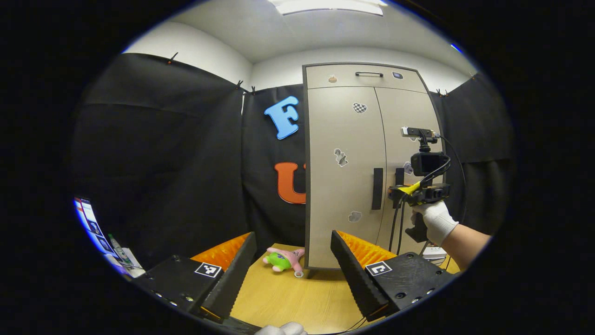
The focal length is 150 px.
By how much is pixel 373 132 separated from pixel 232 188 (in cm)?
88.1

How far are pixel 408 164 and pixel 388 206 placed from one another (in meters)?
0.189

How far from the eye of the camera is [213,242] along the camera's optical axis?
0.713 meters

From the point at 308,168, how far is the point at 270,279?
0.749 m

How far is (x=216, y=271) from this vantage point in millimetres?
63

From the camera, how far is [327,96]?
0.471 meters

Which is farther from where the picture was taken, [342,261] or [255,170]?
[255,170]

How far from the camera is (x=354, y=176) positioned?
0.469 metres

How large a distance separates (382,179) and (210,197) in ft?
2.813

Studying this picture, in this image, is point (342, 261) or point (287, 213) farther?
point (287, 213)

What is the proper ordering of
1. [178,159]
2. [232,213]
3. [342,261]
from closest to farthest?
[342,261] < [178,159] < [232,213]

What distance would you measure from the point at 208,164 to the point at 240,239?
2.552ft

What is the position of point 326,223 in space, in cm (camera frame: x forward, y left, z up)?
(50.2, -11.0, -22.1)

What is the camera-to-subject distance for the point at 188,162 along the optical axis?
628mm

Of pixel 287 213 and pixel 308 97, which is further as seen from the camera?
pixel 287 213

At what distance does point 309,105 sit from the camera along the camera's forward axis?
0.488 metres

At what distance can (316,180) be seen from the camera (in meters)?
0.498

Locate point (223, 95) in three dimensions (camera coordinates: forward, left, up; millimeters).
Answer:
(801, 489, 569)

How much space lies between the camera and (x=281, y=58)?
1.237m

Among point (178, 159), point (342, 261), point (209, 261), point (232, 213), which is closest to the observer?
point (209, 261)

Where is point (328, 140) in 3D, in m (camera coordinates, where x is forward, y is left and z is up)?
(0.481, -0.111, 0.109)

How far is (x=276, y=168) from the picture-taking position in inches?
40.17

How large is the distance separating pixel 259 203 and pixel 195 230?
0.529 m
